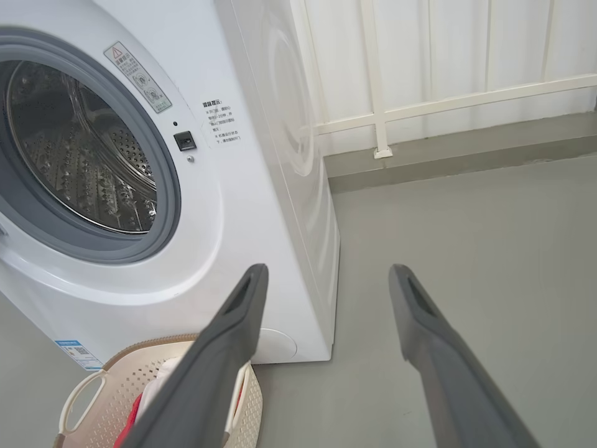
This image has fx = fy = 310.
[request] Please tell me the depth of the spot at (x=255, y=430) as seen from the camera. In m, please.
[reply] 0.49 meters.
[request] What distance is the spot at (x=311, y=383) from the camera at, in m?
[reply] 0.59 meters.
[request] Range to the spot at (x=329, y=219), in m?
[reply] 0.81 meters.
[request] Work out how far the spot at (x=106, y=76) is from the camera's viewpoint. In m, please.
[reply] 0.38 meters.
